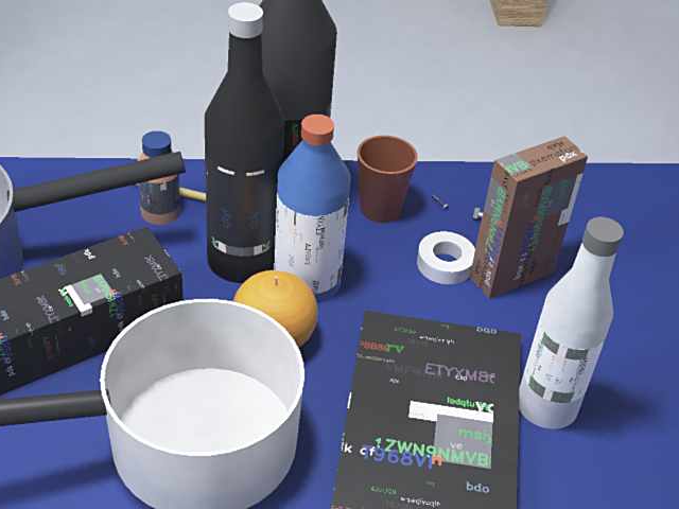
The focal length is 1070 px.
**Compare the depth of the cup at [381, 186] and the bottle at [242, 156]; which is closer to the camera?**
bottle

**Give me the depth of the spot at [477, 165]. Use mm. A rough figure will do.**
1287

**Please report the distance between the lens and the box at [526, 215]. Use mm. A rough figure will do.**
1061

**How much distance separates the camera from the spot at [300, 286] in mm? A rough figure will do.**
1023

